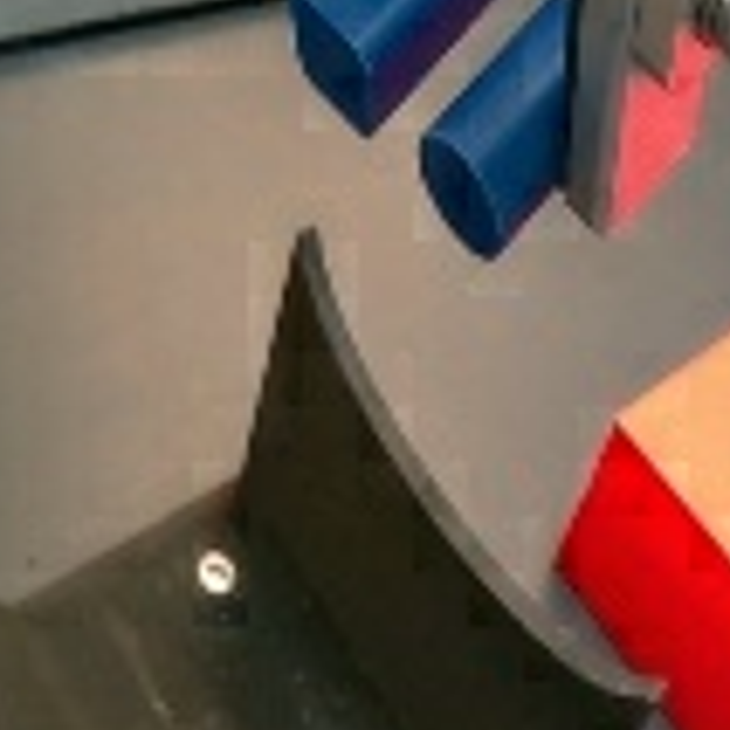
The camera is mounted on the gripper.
Point (478, 334) is at a depth of 15.3 in.
Straight-line distance, point (478, 334) to point (99, 168): 5.5 in.
Along the optical axis, point (113, 72) is offset behind point (471, 685) by 6.1 in.
